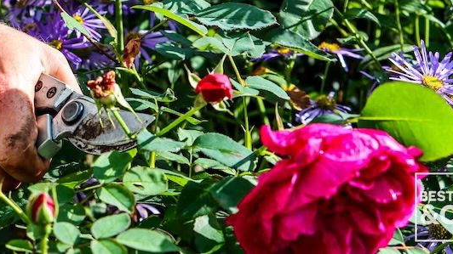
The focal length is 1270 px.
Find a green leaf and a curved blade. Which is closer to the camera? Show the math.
Green leaf: at (415, 119), depth ~ 70.7 cm
Curved blade: at (108, 132), depth ~ 81.7 cm
Compare the depths: 70.7 < 81.7
Closer to the camera: green leaf
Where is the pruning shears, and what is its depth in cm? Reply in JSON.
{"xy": [79, 121], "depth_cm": 83.1}
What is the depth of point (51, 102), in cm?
85.7
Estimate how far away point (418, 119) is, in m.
0.707
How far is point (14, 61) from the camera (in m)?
0.857
